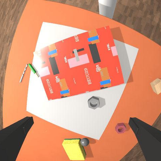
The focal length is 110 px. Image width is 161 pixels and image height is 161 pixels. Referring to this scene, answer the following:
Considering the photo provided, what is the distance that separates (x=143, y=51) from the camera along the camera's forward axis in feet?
0.86

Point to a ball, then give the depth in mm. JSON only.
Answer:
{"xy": [84, 142], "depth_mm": 332}

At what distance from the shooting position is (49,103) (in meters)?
0.35

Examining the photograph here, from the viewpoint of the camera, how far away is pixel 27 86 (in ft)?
1.17

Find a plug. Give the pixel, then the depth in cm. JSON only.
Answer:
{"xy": [33, 69], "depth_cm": 32.8}

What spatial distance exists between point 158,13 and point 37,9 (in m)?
1.01

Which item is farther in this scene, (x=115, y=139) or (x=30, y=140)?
(x=30, y=140)

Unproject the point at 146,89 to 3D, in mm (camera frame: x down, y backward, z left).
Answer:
(27, -283, -199)

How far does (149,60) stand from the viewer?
26.4cm

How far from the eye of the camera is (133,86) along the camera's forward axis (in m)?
0.29

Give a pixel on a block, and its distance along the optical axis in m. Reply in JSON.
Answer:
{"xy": [157, 86], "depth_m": 0.246}

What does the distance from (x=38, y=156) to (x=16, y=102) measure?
0.32 meters

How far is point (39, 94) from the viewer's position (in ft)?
1.16

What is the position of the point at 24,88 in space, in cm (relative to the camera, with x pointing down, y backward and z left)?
(3.0, -36.2, 20.4)

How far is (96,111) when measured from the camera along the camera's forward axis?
0.33 metres

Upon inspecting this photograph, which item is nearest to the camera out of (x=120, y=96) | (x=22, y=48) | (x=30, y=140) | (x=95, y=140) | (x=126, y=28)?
(x=126, y=28)

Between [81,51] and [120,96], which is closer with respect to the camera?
[81,51]

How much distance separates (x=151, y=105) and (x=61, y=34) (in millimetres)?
354

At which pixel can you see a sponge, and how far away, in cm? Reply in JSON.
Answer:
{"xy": [74, 149], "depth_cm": 34.3}

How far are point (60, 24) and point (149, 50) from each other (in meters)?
0.27

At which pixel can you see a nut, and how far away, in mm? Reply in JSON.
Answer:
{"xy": [92, 105], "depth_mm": 317}

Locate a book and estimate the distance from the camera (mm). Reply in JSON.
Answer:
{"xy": [79, 64], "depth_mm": 277}

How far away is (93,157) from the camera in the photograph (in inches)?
14.90
